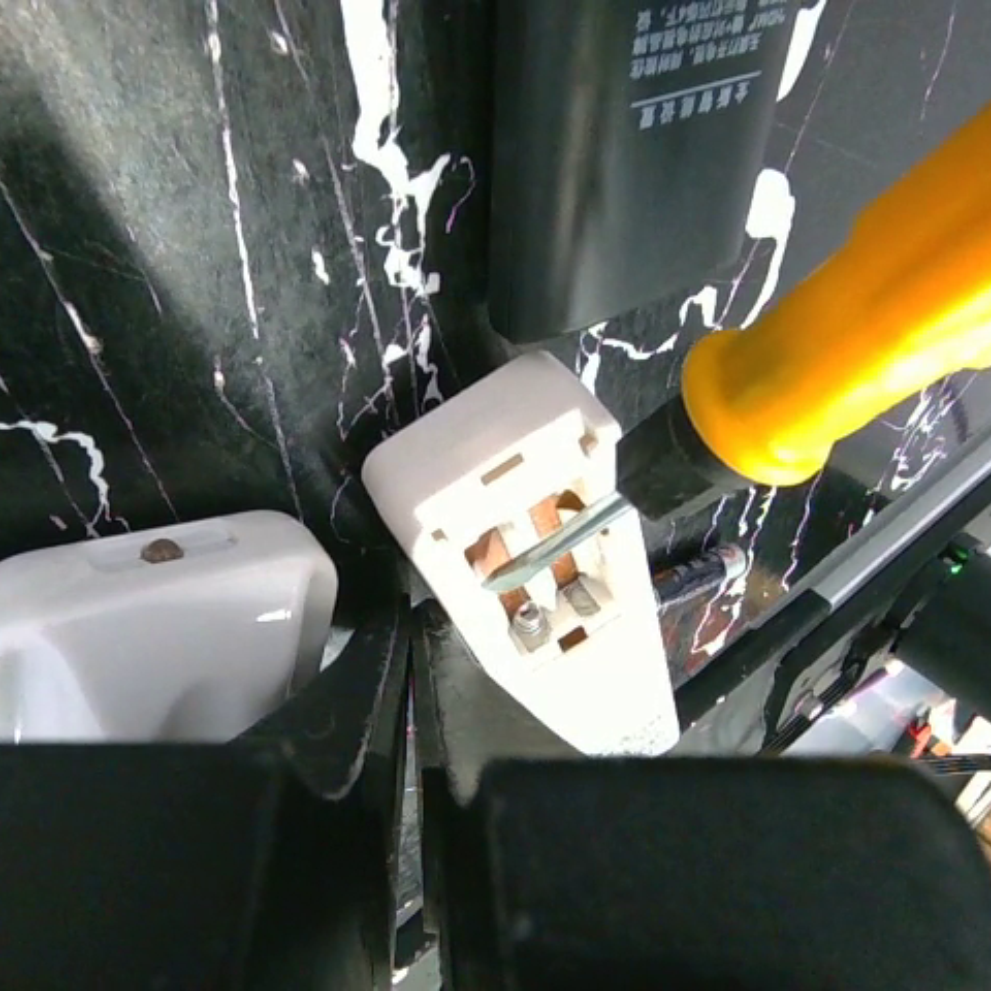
Prompt: Relative to where the hand is now, is the screwdriver at (948,277) left or right? Tell me briefly.
Response: The side of the gripper that the screwdriver at (948,277) is on is the right.

Prompt: Can you tell how far the screwdriver at (948,277) is from the camera? Tell me briefly.
Response: In this image, the depth of the screwdriver at (948,277) is roughly 6.6 cm.

